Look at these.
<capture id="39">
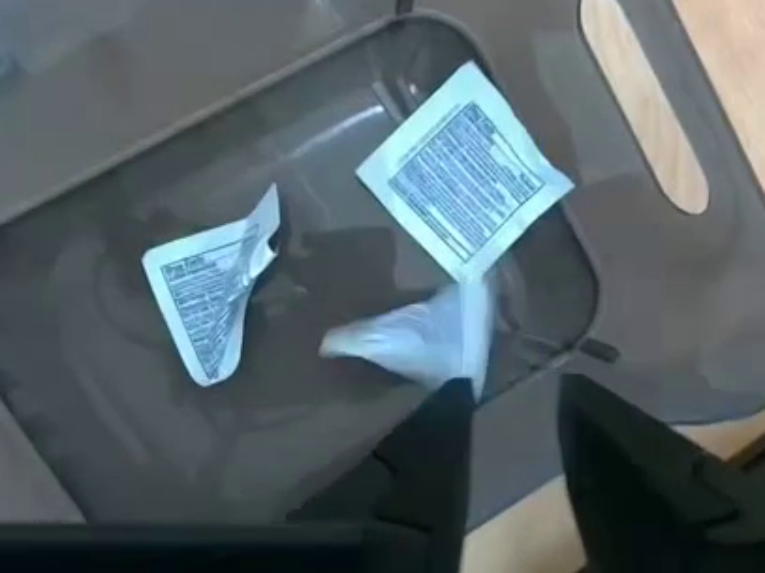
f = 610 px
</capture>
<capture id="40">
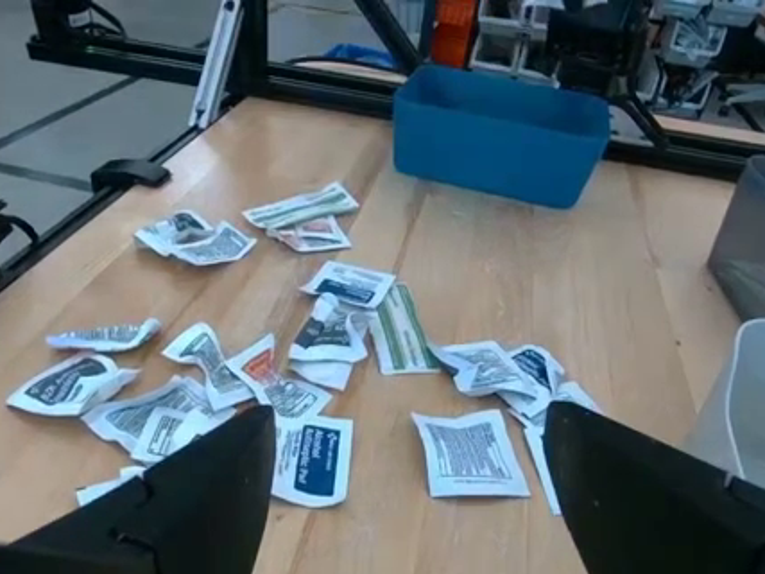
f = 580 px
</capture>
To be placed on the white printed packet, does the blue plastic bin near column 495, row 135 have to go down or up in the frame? Down
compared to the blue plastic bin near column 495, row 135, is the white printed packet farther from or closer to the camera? Closer
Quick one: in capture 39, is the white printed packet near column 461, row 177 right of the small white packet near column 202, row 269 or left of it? Right
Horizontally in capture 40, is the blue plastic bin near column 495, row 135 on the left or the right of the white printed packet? Right
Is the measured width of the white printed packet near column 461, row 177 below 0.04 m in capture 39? No
